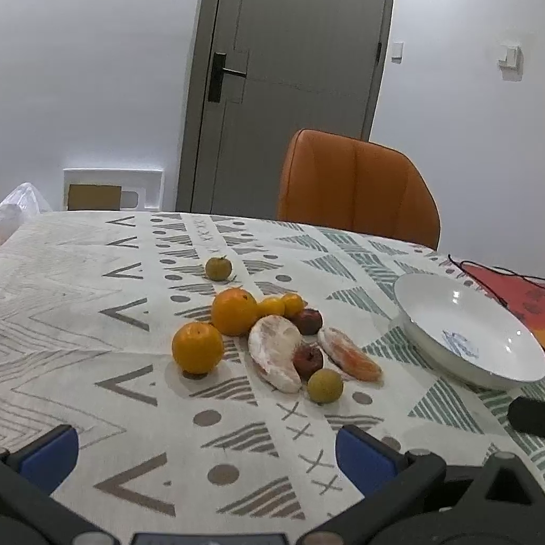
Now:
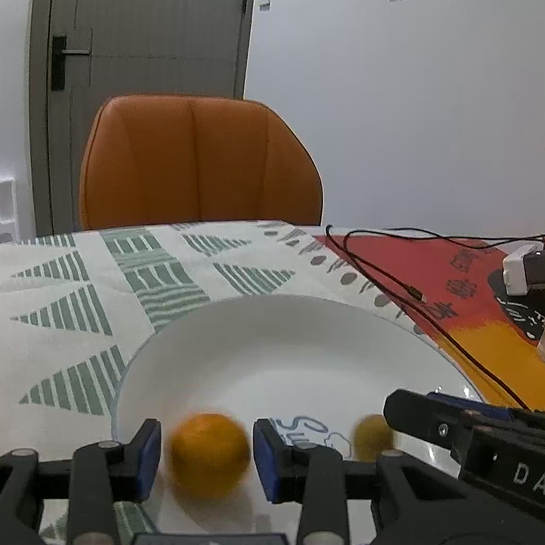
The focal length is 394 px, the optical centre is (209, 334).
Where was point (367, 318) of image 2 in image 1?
[484, 298]
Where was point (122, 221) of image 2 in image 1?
[306, 224]
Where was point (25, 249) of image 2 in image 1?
[269, 225]
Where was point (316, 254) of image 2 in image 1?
[448, 267]
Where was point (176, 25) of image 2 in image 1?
[320, 62]
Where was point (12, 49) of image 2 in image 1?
[177, 56]
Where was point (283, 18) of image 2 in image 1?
[412, 73]
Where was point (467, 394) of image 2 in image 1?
[530, 338]
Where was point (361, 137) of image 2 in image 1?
[469, 190]
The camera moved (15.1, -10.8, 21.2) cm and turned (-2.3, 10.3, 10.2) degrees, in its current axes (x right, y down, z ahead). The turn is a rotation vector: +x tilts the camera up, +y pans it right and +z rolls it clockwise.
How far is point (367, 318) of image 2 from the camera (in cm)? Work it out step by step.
Match in image 1: (484, 298)
Lens distortion: too large to triangulate
Estimated depth ~ 25.2 cm
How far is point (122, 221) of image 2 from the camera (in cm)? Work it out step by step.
Match in image 1: (306, 224)
Lens distortion: too large to triangulate
Estimated depth ~ 58.5 cm
